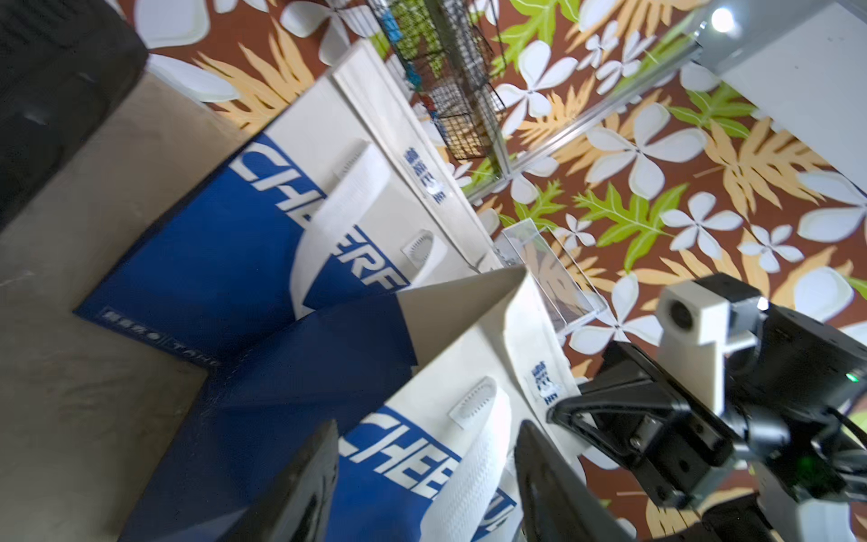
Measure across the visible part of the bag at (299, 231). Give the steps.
Actual size ≈ 27.0 cm
Edges: (128, 335), (435, 150)
Size in the image = √((435 − 128)² + (335 − 150)²) = 358 px
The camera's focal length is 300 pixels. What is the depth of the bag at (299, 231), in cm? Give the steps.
Distance from the camera = focal length × actual size / size in the image = 300 × 27.0 / 358 = 22.6 cm
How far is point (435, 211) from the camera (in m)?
0.26
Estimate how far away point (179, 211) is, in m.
0.20
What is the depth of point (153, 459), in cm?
21.8
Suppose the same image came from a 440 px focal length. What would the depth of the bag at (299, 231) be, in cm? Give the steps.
Distance from the camera = focal length × actual size / size in the image = 440 × 27.0 / 358 = 33.2 cm
